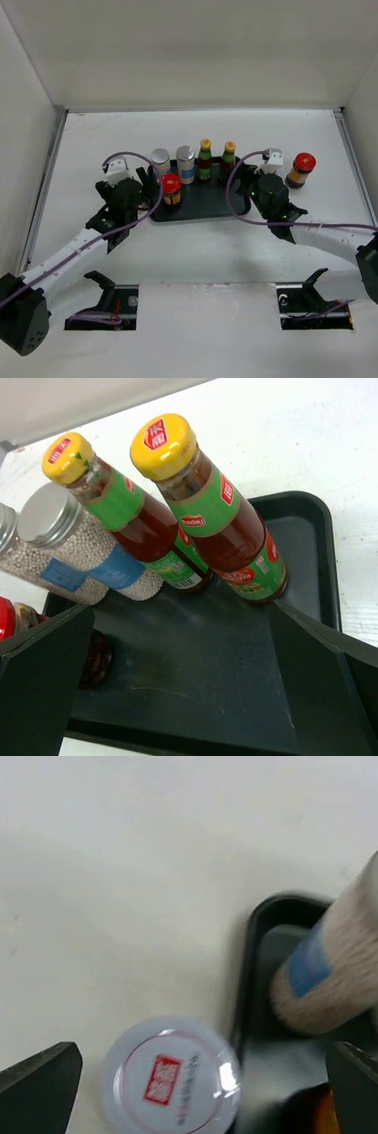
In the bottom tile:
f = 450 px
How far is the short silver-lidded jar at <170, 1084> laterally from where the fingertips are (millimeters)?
Estimate: 15 mm to the left.
